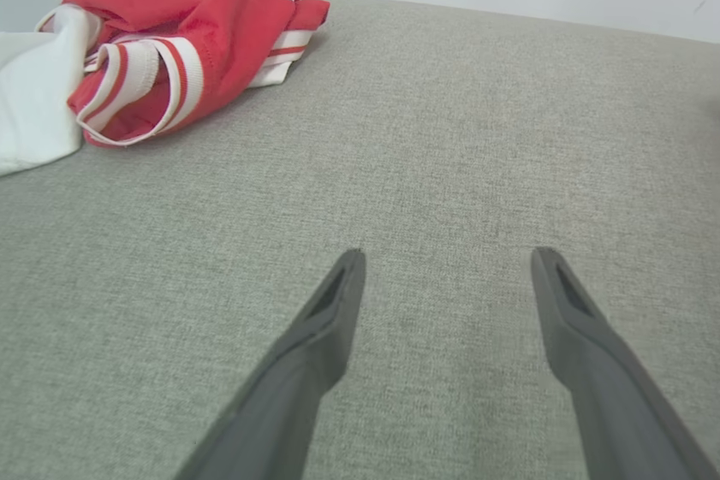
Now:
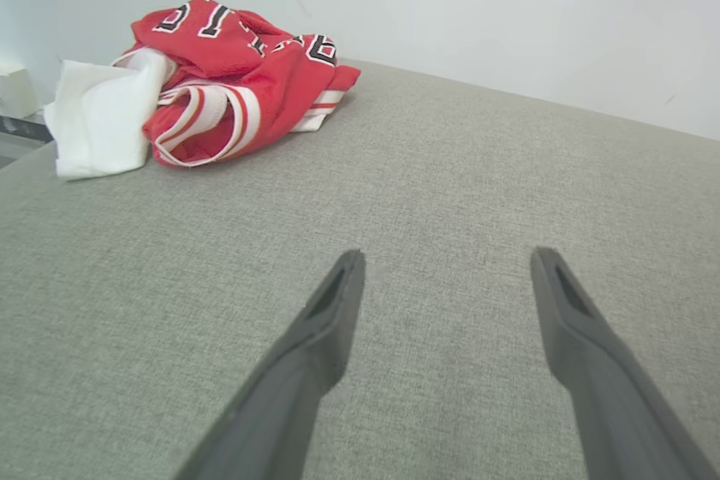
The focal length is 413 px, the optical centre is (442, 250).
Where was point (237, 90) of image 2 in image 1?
[172, 42]
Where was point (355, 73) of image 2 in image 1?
[323, 6]
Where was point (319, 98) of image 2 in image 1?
[280, 42]
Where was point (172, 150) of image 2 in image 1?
[103, 127]
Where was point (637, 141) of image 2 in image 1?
[672, 59]
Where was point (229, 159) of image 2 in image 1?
[174, 131]
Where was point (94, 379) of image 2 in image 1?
[26, 429]
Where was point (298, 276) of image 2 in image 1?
[264, 273]
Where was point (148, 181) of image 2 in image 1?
[84, 168]
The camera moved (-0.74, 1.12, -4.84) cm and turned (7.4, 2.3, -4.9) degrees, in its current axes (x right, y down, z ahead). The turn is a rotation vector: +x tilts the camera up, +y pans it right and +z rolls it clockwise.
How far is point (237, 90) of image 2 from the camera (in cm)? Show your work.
In image 1: (172, 42)
Lens distortion: too large to triangulate
Estimated depth ~ 26.3 cm
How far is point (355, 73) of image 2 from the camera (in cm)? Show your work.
In image 1: (323, 6)
Lens distortion: small
Without the rotation = (323, 6) rotated by (-7.4, -2.3, 4.9) degrees = (331, 62)
Parallax in x = 331 - 355 = -24 px
Pixels from centre = 331 - 442 = -111 px
Depth = (focal length * move right - pixels from centre * move ahead) / parallax = (413 * (-0.74) - (-111) * (-4.84)) / (-24) = (-305.62 - 537.24) / (-24) = -842.86 / (-24) = 35.1 cm
